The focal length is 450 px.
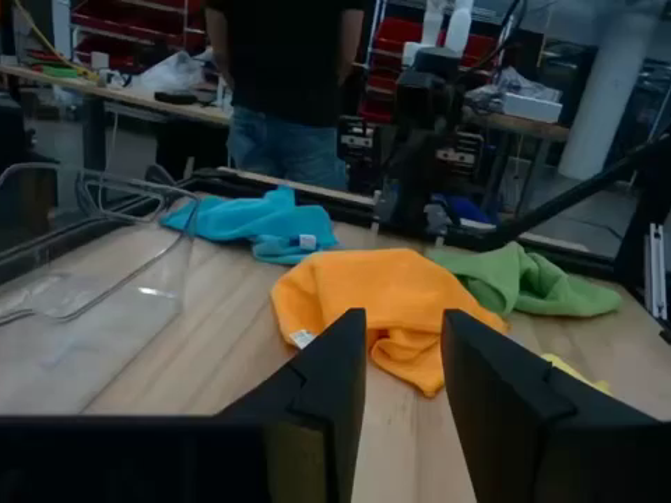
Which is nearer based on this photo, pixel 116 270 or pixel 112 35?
pixel 116 270

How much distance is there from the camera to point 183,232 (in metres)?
0.60

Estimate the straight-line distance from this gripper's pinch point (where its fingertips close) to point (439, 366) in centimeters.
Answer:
31.0

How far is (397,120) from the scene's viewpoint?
0.57m

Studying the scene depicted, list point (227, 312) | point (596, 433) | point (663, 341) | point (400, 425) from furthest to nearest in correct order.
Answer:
point (663, 341) → point (227, 312) → point (400, 425) → point (596, 433)

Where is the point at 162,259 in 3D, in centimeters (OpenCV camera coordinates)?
(-19.1, 0.9, 52.0)

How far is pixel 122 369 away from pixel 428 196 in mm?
519

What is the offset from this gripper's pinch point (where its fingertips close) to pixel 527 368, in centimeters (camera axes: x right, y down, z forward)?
(1.3, -0.1, -3.7)

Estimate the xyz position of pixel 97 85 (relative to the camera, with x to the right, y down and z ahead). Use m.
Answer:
(-1.363, -0.953, 2.709)

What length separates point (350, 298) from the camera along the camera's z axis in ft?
1.39

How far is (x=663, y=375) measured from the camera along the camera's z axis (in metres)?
0.45

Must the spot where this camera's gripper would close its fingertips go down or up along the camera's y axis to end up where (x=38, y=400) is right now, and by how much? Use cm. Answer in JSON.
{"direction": "down", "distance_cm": 7.6}

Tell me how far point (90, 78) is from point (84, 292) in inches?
112.82

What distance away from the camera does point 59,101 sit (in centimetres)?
314.3

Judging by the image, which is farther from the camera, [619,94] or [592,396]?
[619,94]

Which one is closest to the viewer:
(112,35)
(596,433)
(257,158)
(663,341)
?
(596,433)

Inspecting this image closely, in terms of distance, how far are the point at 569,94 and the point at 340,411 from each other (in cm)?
470.2

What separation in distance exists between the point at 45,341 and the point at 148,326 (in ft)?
0.24

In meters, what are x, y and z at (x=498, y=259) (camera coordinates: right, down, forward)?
(0.214, 0.010, 0.577)

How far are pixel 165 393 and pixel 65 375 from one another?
2.80 inches

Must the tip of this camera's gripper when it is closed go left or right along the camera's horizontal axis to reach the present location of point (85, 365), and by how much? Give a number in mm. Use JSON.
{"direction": "left", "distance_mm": 200}

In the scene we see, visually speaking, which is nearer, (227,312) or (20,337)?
(20,337)

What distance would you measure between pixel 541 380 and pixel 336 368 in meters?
0.03

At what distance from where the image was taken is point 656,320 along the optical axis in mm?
584

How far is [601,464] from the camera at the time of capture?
0.04 m

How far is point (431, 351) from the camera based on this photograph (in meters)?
0.42

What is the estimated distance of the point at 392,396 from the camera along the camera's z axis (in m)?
0.36
